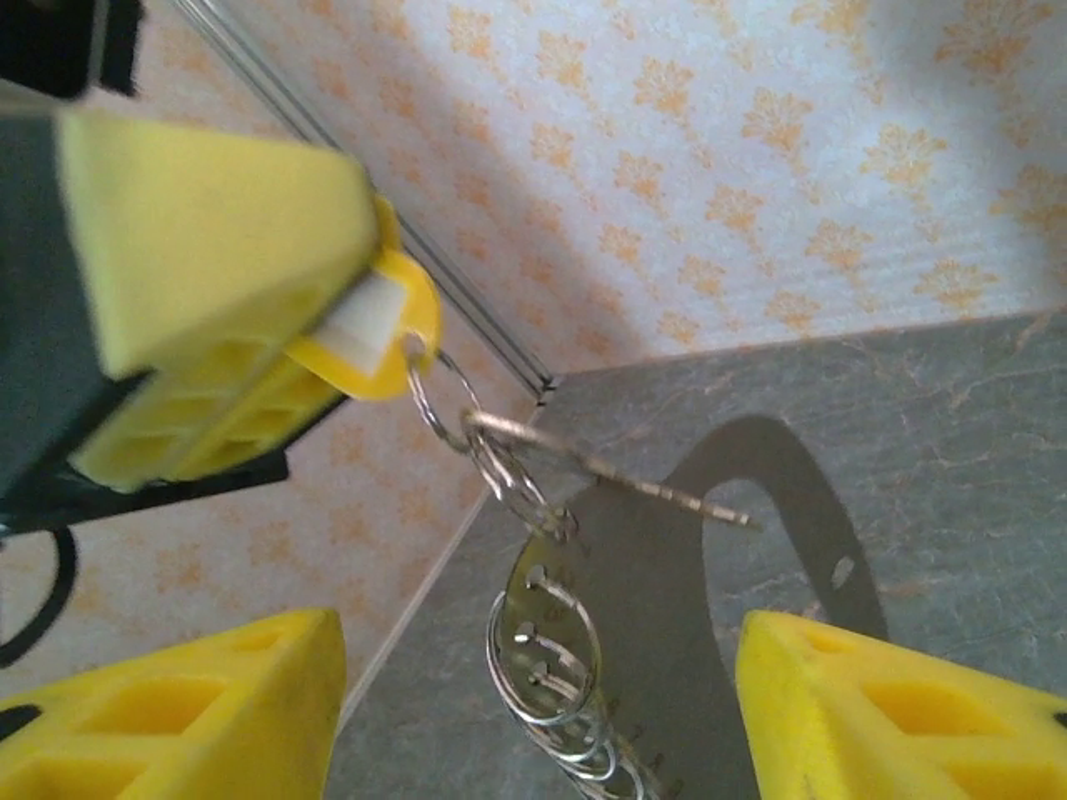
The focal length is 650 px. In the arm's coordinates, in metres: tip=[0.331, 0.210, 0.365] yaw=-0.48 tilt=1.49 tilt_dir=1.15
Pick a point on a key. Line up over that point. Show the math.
Key: pixel (390, 319)
Where the gripper would land: below the image
Offset right in the image: about 0.005 m
Offset up in the image: about 0.024 m
Image right, in the arm's axes = (cos(yaw), sin(yaw)) = (cos(-0.48), sin(-0.48)) = (0.887, -0.462)
Image up, in the arm's axes = (-sin(yaw), cos(yaw)) = (0.462, 0.887)
Move = offset right * image right + offset up * image up = 0.005 * (0.887, -0.462) + 0.024 * (0.462, 0.887) = (0.016, 0.019) m
Goal = tip + move = (0.331, 0.210) + (0.016, 0.019) = (0.347, 0.229) m
Distance to move = sqrt(0.016^2 + 0.019^2) = 0.025 m
Lined up before the move (within 0.02 m)? 0.025 >= 0.02, so no
